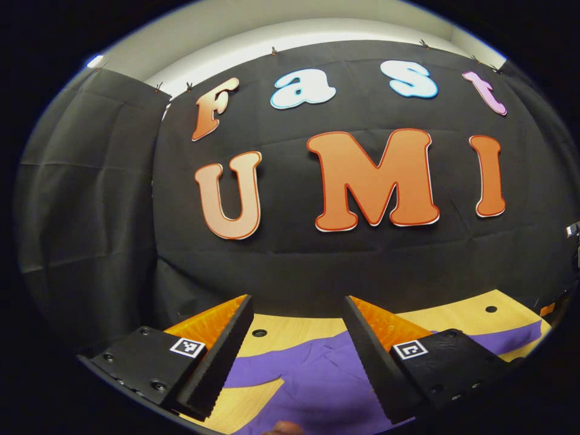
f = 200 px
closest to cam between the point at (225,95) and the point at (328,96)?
The point at (328,96) sits closer.
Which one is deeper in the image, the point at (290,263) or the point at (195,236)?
The point at (195,236) sits farther back.
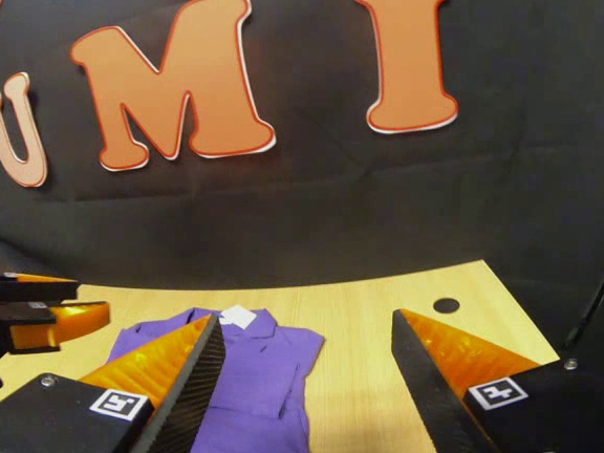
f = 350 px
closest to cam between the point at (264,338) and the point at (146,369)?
The point at (146,369) sits closer.
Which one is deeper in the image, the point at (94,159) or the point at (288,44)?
The point at (94,159) sits farther back.
